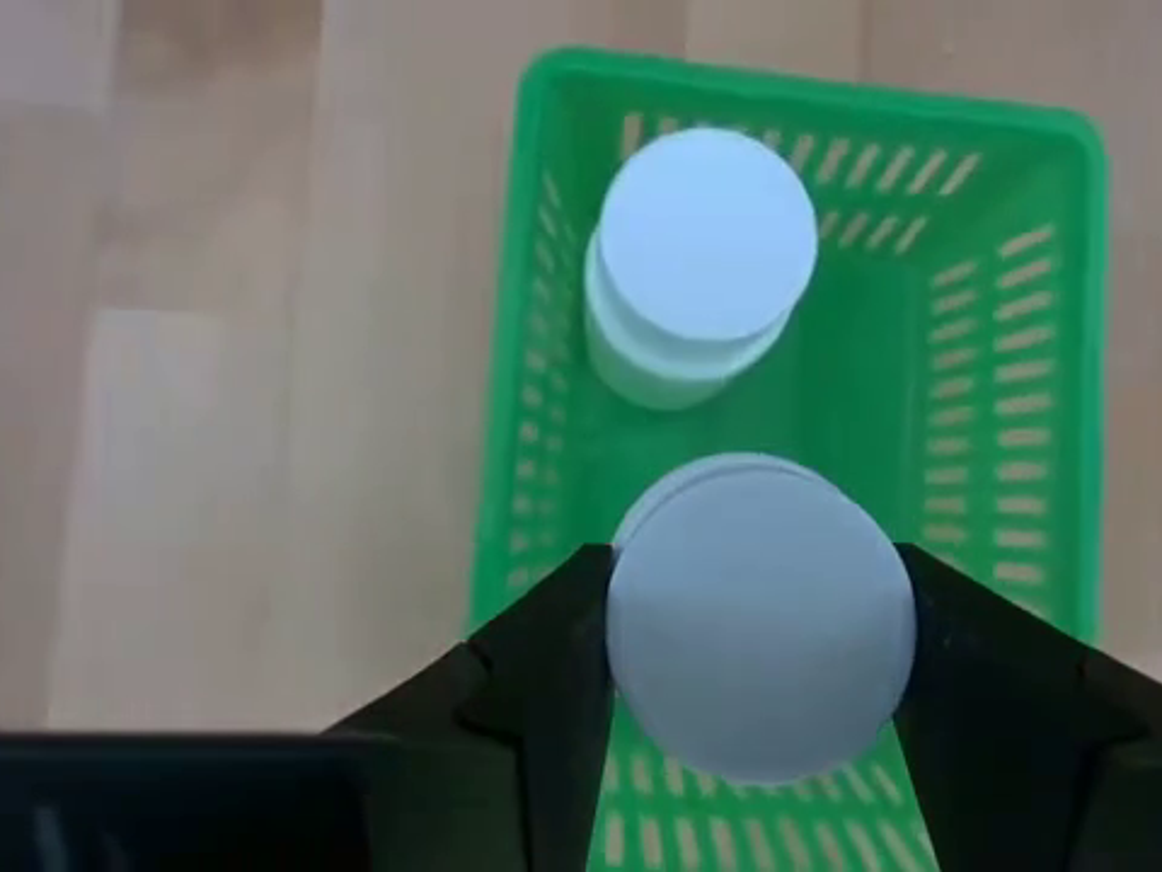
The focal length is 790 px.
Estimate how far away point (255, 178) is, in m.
0.19
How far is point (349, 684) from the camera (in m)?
0.18
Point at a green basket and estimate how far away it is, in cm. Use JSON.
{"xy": [921, 391], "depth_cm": 20.0}
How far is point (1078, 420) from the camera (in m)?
0.15
